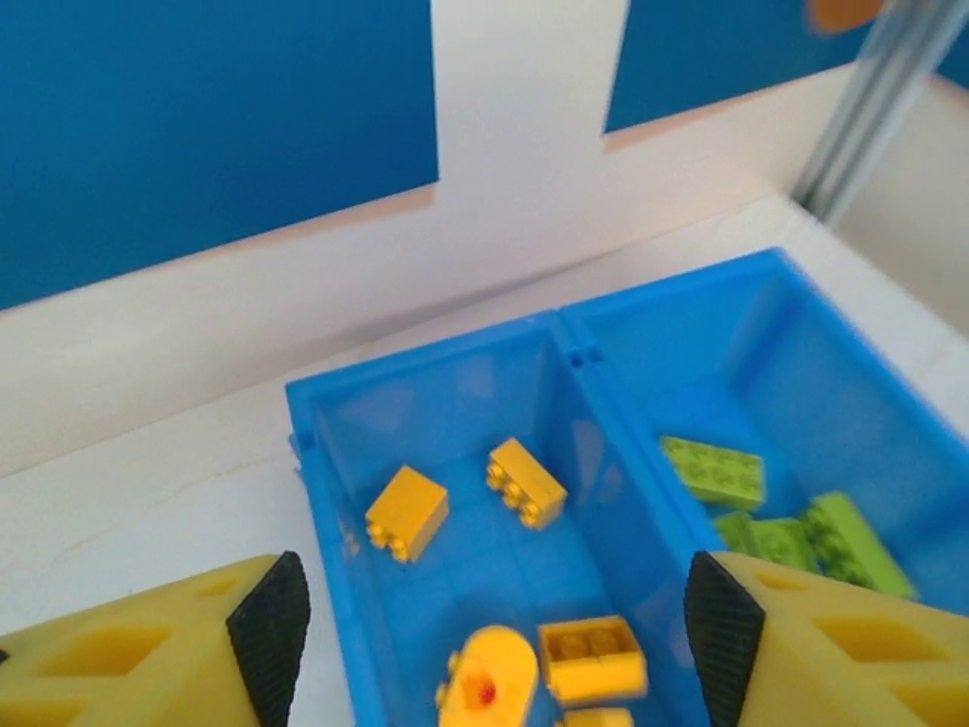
Tell me whether the block at (409, 511) or the blue tray at (729, 355) is closer to the end effector's fingertips.
Answer:
the block
